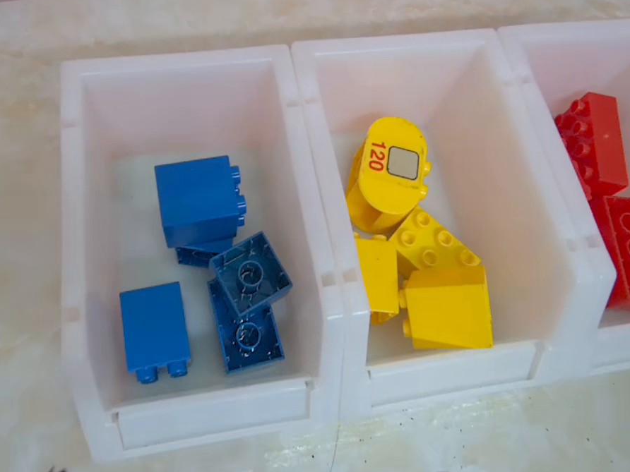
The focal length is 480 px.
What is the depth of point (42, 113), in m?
0.323
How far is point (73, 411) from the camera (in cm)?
26.0
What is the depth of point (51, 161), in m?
0.312
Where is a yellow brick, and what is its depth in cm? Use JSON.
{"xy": [444, 298], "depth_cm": 24.4}
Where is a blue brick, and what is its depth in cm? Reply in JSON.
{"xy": [251, 343], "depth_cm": 26.0}
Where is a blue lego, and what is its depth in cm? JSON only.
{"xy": [152, 307], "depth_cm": 24.9}
